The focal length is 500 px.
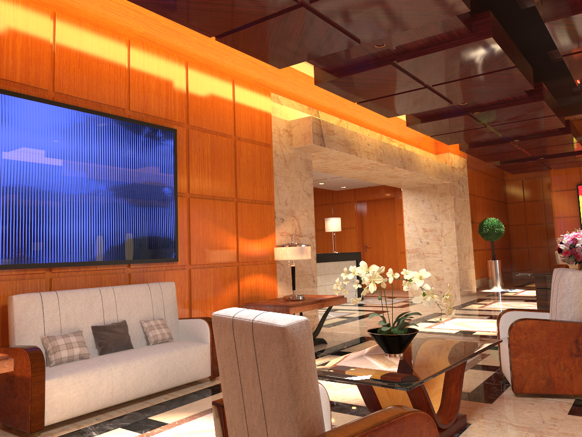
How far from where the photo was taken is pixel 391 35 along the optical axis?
17.1 feet

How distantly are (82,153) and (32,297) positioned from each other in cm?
137

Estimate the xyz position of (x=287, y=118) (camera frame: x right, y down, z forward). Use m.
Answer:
(-0.05, -1.19, 7.50)

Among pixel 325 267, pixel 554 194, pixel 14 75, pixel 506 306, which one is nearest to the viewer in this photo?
pixel 14 75

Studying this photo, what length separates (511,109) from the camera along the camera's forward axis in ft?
25.8

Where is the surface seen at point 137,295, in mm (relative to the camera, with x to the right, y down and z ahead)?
(-1429, 903, 4681)

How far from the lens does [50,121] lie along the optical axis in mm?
4394

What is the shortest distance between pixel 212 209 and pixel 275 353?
173 inches

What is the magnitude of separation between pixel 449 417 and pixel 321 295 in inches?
139

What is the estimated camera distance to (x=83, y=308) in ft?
13.9

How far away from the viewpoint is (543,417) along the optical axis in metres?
3.44

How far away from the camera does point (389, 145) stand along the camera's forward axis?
9482 mm

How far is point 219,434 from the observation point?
2088 mm

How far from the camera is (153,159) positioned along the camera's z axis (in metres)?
5.27

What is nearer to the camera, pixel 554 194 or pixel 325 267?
pixel 325 267

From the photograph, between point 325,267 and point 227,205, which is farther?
point 325,267

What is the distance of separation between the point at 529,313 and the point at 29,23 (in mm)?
5076

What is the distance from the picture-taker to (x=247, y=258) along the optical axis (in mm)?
6401

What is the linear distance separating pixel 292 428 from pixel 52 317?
9.94 feet

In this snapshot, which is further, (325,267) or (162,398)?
(325,267)

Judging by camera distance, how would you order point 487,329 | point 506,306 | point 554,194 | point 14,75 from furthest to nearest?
point 554,194
point 506,306
point 487,329
point 14,75

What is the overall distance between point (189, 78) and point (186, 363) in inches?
126

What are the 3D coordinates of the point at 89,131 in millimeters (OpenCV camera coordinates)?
(-1877, -620, 4691)
